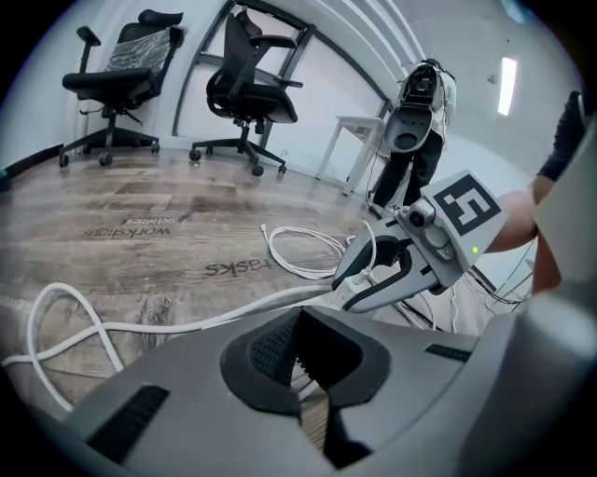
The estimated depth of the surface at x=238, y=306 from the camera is 6.5 inches.
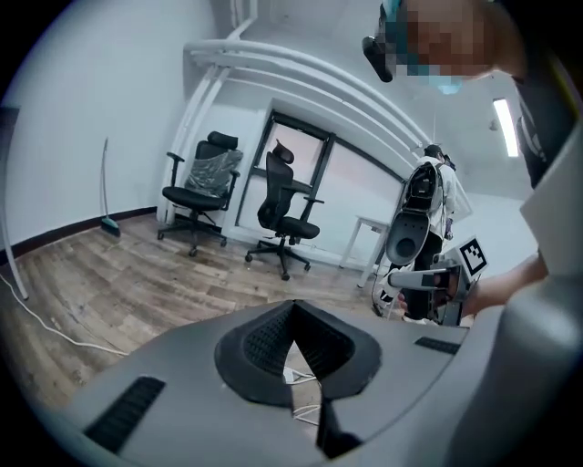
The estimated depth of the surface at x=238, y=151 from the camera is 53.8 inches.
